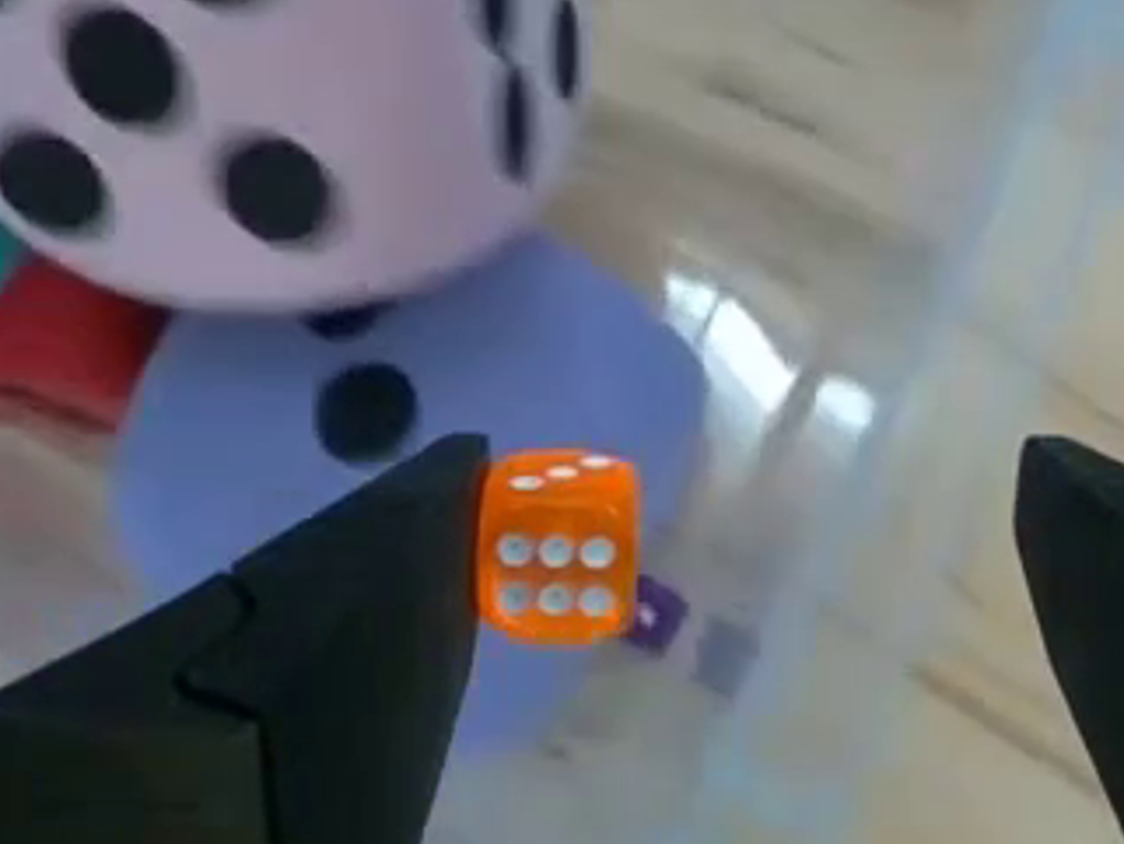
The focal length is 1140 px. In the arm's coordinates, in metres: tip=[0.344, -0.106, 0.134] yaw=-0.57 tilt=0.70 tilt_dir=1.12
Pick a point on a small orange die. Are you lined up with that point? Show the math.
Small orange die: at (558, 523)
Where the gripper would land if lowered vertically: (764, 587)
Offset right in the image ~ -0.018 m
Offset up in the image ~ -0.006 m (measured parallel to the ground, though from here the point appears above the landing spot)
Image right, in the arm's axes = (cos(yaw), sin(yaw)) = (cos(-0.57), sin(-0.57)) = (0.842, -0.540)
Image up, in the arm's axes = (-sin(yaw), cos(yaw)) = (0.540, 0.842)
Move = offset right * image right + offset up * image up = -0.018 * (0.842, -0.540) + (-0.006) * (0.540, 0.842) = (-0.018, 0.005) m
Target = tip + move = (0.344, -0.106) + (-0.018, 0.005) = (0.326, -0.101) m
Length of the move = sqrt((-0.018)**2 + 0.005**2) = 0.019 m
Lined up (within 0.02 m)? 0.019 < 0.02, so yes
